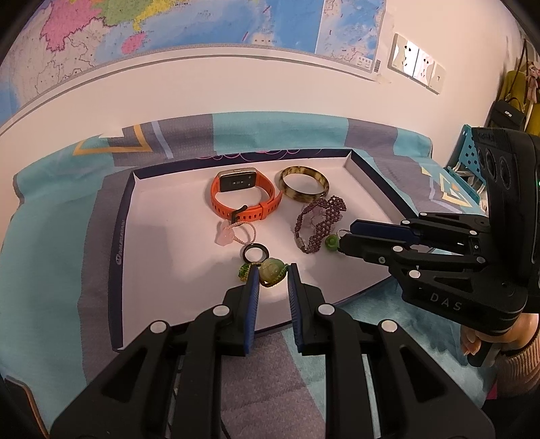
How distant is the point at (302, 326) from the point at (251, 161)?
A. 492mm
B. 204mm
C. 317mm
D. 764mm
B.
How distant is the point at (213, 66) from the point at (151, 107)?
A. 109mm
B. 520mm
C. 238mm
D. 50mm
A.
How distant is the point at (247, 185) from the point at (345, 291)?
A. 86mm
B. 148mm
B.
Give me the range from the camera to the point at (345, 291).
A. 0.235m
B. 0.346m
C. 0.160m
C.
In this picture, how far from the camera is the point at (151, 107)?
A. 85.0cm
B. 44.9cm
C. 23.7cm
C.
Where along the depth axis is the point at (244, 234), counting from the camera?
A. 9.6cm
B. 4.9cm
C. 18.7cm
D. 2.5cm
C.
